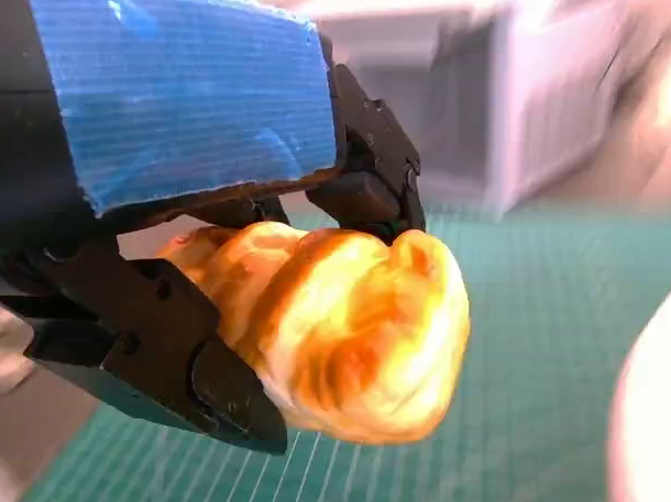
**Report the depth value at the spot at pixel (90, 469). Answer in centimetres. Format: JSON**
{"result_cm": 20.3}

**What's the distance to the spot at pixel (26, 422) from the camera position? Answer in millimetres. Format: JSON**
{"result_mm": 233}

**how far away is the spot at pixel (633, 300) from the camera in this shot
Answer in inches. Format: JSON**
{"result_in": 9.3}

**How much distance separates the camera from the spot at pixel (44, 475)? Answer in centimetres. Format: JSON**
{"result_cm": 20.5}

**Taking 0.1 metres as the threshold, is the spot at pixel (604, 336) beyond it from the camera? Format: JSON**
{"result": true}

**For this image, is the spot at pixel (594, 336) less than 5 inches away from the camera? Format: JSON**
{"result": false}

